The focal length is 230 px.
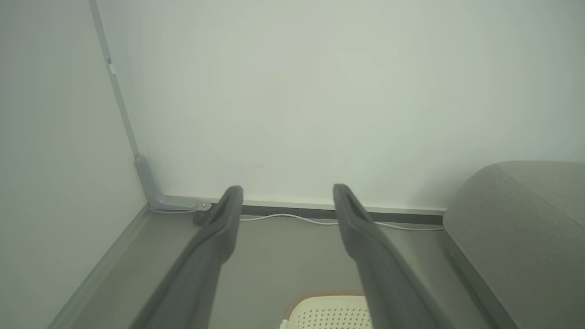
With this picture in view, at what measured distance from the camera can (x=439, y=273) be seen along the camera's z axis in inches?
26.56

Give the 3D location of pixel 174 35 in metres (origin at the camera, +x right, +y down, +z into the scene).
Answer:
(-0.297, -0.327, 0.572)

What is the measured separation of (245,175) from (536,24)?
35.57 inches

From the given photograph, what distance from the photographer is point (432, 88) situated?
0.627m

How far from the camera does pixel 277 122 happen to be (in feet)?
2.262

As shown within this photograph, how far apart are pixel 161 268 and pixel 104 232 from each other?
184 millimetres

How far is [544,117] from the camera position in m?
0.650

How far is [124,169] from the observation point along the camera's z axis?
0.658 metres

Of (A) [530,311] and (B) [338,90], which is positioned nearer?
(A) [530,311]

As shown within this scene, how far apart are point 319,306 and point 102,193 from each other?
612mm

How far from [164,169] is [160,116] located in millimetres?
198

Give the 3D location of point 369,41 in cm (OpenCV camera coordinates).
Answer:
(19.6, -30.8, 57.6)

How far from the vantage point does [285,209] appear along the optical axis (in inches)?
33.57

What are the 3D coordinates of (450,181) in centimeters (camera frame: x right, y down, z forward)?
(55.9, 5.8, 78.4)

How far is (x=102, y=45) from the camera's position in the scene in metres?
0.551

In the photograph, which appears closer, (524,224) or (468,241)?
(524,224)

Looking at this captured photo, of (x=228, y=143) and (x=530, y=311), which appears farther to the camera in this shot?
(x=228, y=143)

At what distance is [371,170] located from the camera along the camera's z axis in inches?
30.30

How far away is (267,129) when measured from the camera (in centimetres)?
70.1

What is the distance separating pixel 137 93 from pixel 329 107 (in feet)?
1.814

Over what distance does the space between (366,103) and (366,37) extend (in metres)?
0.167
